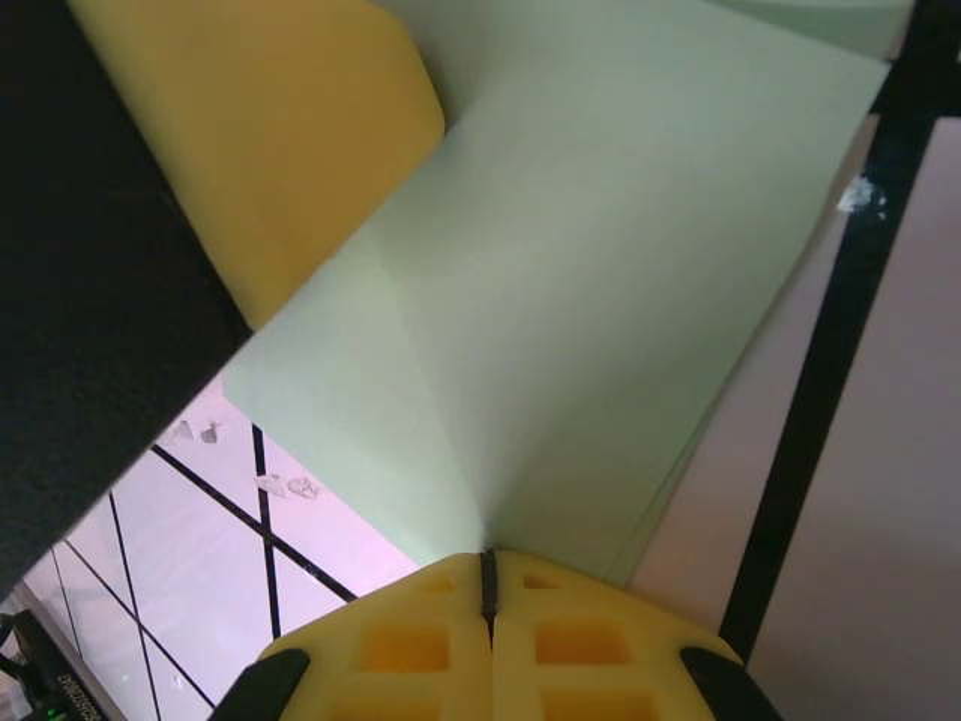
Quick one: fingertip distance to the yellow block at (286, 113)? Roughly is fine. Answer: 7 centimetres
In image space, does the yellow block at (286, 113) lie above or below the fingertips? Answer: above
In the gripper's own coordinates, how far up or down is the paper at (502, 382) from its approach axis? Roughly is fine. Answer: up: 3 centimetres
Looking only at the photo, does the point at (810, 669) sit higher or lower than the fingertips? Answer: lower
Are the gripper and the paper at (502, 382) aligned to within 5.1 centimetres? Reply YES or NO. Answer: YES
